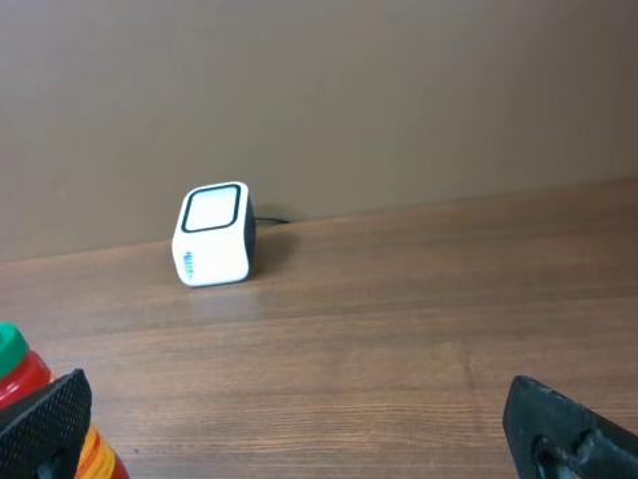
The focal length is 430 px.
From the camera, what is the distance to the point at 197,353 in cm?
40.5

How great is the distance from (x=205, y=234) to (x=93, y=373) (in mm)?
184

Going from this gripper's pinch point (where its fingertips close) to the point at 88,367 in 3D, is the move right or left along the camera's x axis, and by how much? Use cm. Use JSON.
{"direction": "left", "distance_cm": 22.2}

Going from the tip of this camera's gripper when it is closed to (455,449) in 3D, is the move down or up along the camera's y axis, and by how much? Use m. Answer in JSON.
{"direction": "down", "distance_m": 0.099}

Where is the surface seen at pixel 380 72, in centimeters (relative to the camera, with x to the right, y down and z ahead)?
(7.5, -20.5, 53.2)

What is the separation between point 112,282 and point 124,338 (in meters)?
0.14

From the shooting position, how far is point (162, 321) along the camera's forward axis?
0.46m

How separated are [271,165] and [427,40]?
9.81 inches

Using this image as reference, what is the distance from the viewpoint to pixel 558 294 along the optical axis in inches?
15.45

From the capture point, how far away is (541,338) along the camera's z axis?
350mm

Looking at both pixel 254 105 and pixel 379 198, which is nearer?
pixel 254 105

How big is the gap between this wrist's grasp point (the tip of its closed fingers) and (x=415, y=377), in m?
0.26

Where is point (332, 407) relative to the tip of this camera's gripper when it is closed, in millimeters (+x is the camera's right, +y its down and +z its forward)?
(15, 91, 227)

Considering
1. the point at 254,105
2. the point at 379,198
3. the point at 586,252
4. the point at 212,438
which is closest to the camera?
the point at 212,438

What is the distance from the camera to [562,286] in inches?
15.86

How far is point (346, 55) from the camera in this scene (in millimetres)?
525

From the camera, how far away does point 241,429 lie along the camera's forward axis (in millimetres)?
316

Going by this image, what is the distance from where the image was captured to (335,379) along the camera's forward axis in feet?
1.14

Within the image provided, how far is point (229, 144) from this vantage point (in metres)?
0.59

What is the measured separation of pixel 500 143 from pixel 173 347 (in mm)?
465

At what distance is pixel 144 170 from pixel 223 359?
0.35m

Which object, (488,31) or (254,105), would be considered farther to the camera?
(254,105)

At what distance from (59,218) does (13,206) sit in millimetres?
75

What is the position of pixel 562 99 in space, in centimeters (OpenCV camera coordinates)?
(29.6, -17.0, 53.4)

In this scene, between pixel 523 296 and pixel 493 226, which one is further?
pixel 493 226

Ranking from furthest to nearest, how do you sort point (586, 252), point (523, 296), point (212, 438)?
point (586, 252) > point (523, 296) > point (212, 438)

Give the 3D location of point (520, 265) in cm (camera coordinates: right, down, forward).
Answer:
(20.3, 2.6, 44.4)
